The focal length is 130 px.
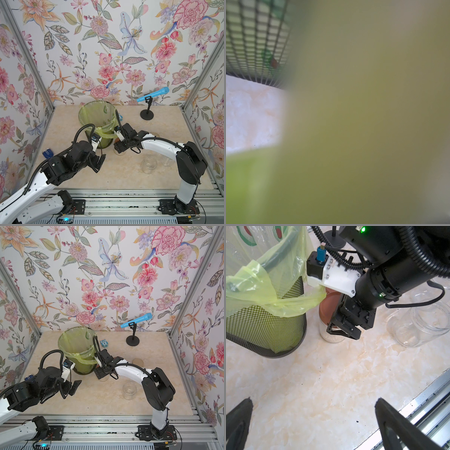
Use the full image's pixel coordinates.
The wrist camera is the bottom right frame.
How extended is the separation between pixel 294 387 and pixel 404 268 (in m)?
0.311

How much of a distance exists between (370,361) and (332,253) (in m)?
0.275

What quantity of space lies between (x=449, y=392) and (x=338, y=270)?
393mm

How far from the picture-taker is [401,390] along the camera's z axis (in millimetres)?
350

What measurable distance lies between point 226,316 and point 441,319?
41.6 cm

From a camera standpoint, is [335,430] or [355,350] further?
[355,350]

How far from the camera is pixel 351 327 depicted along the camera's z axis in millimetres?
232

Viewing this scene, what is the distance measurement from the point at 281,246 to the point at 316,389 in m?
0.292

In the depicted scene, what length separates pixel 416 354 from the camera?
393 mm

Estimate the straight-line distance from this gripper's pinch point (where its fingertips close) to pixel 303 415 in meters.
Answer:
0.245

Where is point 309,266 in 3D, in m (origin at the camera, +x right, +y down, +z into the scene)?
(-0.041, -0.095, 0.172)

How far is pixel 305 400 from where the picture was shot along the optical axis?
30.7cm

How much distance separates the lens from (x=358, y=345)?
1.245ft

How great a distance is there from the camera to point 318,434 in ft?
0.942

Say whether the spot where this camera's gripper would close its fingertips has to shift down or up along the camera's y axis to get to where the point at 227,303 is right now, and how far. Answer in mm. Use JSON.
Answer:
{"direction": "up", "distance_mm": 81}

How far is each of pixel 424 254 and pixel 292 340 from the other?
0.263m

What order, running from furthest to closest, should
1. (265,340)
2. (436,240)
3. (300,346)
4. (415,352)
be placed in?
(415,352), (300,346), (265,340), (436,240)

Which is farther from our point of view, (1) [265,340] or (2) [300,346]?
(2) [300,346]

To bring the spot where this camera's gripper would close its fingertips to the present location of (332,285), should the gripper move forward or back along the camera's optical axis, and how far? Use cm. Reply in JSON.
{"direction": "forward", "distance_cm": 8.9}

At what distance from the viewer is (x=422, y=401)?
1.148 ft

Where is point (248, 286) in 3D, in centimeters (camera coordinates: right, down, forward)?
(-8.7, -4.7, 10.7)

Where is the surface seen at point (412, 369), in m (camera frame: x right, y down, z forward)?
(0.188, 0.078, 0.374)

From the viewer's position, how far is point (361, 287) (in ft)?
0.619

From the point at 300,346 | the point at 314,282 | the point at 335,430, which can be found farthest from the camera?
the point at 300,346

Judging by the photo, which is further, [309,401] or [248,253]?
[309,401]

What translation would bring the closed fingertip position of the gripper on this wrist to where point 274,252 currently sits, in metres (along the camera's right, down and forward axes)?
(-0.047, -0.130, 0.023)

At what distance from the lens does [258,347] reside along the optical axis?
232 mm
